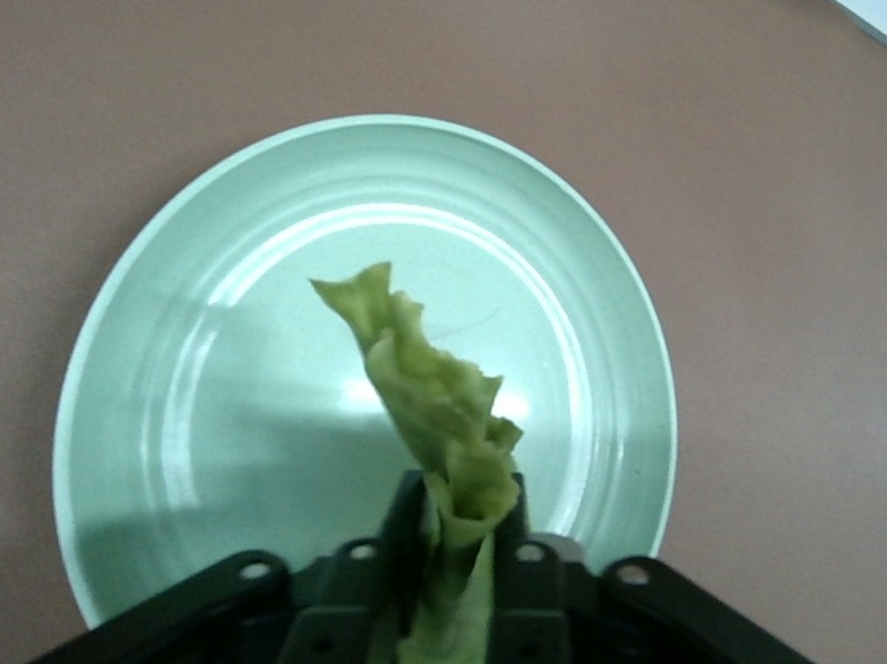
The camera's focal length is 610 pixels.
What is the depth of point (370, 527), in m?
0.189
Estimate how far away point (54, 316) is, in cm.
16.6
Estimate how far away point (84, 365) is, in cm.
14.4
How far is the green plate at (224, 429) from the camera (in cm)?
19.1
